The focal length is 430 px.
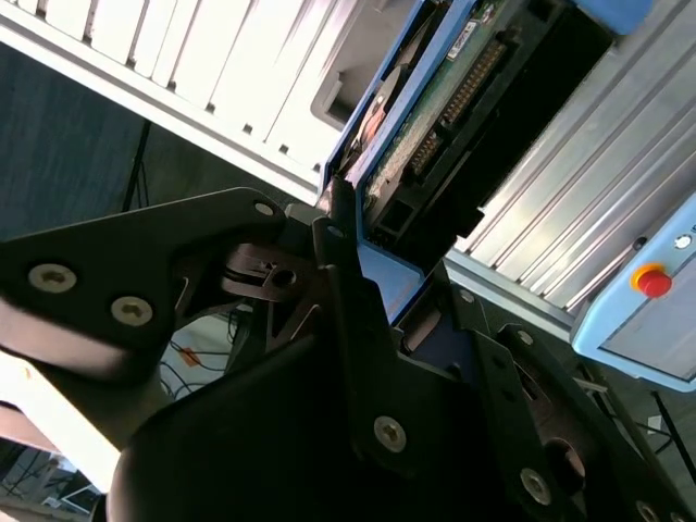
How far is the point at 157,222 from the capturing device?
0.088 m

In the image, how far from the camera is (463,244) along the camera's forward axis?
493 mm

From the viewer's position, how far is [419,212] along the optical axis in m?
0.132

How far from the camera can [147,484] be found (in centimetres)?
5.2

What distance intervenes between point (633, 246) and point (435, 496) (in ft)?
1.690

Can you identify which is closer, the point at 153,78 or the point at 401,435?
the point at 401,435

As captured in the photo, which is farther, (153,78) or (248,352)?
(248,352)

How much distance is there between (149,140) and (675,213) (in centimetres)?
126.2

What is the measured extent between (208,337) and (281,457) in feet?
4.923

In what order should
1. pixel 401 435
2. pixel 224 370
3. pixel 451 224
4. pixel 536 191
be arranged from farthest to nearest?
pixel 224 370 > pixel 536 191 > pixel 451 224 > pixel 401 435

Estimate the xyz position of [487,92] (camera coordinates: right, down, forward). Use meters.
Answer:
(0.038, -0.044, 0.115)

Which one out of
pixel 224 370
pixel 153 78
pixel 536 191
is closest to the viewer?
pixel 153 78

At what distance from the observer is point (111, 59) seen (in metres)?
0.395

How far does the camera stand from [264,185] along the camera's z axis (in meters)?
1.321

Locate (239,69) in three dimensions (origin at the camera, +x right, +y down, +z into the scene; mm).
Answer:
(-100, -176, 399)

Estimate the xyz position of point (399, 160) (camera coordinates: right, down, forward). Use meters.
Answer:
(0.017, -0.031, 0.135)

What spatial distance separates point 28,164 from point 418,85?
1.558 metres

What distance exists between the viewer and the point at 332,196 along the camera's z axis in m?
0.142

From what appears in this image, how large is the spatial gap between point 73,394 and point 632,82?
0.495 m

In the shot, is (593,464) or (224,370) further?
(224,370)

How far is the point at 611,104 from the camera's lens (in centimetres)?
41.2

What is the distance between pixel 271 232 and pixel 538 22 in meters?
0.084

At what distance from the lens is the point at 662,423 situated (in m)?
1.804
